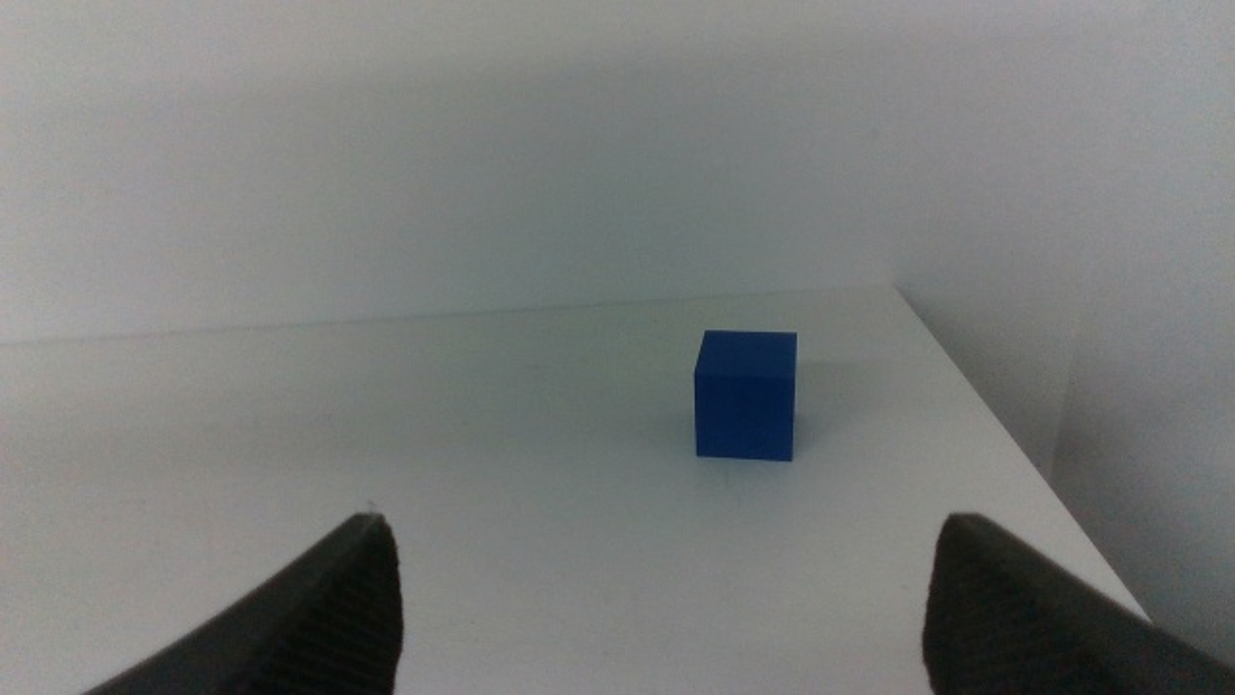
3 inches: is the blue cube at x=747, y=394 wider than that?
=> Nope
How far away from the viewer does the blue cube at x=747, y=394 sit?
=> Maybe 17.4 inches.
